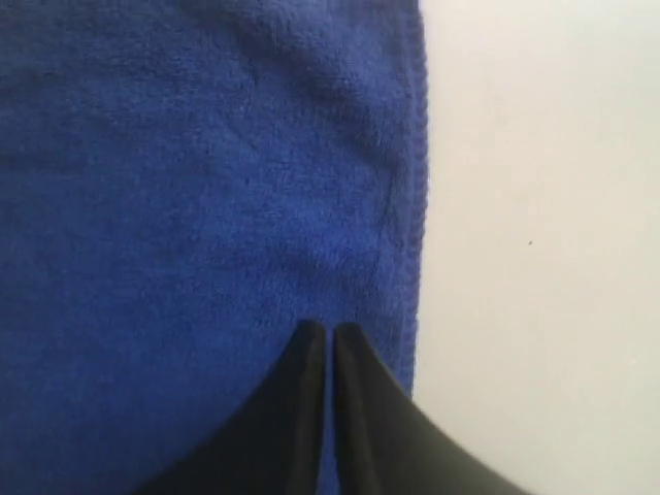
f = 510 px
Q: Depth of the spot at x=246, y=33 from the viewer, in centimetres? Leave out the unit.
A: 15.8
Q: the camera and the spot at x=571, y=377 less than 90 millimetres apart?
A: No.
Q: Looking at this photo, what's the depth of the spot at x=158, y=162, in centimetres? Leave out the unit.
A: 15.9
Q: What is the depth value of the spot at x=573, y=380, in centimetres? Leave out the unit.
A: 19.3
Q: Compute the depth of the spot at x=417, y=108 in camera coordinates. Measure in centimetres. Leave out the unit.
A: 17.1
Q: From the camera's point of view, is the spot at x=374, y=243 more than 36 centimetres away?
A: No.
